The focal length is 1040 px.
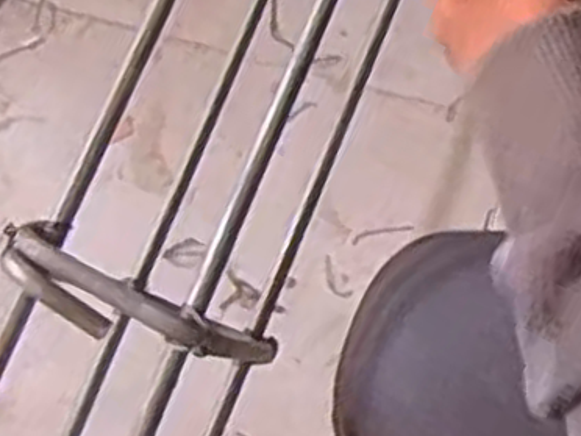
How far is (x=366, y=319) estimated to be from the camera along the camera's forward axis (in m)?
0.388

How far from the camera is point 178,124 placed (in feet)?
1.936

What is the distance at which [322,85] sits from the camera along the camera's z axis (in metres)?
0.575

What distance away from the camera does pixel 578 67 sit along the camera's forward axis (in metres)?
0.258

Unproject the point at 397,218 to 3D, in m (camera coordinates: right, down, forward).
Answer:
(0.058, 0.000, 0.555)

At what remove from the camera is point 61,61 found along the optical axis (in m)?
0.599

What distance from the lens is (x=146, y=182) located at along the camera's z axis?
1.917 feet

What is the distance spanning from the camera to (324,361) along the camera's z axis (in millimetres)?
549

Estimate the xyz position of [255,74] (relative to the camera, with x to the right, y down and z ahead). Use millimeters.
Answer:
(-19, -80, 578)

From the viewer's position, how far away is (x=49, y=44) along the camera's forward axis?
60.0 cm

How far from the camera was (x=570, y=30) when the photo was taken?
0.260m

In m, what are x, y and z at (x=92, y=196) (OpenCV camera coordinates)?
(-0.105, -0.012, 0.577)
